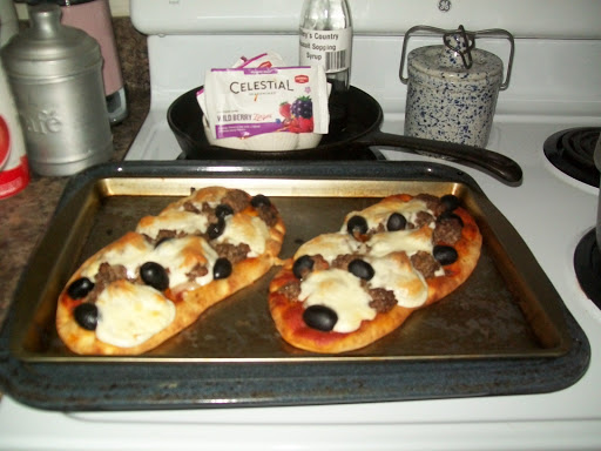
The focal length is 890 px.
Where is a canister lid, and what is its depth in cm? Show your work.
Position in the image: (454, 64)
Edge pixels: (407, 59), (501, 68)
Span in the image = √((501 - 407)² + (68 - 59)²) = 94 px
True span ≈ 10.0 cm
Distance = focal length · true span / span in the image = 890 · 10.0 / 94 = 94.7 cm
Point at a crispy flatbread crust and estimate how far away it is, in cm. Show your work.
Position in the image: (181, 302)
Edge pixels: (61, 337), (284, 234)
Span in the image = √((284 - 61)² + (337 - 234)²) = 246 px
True span ≈ 21.3 cm
Distance = focal length · true span / span in the image = 890 · 21.3 / 246 = 77.1 cm
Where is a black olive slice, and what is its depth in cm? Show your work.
Position in the image: (319, 317)
Edge pixels: (303, 314), (337, 321)
Span in the image = √((337 - 303)² + (321 - 314)²) = 35 px
True span ≈ 2.9 cm
Distance = focal length · true span / span in the image = 890 · 2.9 / 35 = 73.7 cm
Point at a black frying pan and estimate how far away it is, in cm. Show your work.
Position in the image: (336, 140)
Edge pixels: (170, 126), (519, 168)
Span in the image = √((519 - 170)² + (168 - 126)²) = 352 px
True span ≈ 36.1 cm
Distance = focal length · true span / span in the image = 890 · 36.1 / 352 = 91.3 cm
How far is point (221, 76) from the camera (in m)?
0.91
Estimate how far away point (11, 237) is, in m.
0.84
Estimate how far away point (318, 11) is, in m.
0.96
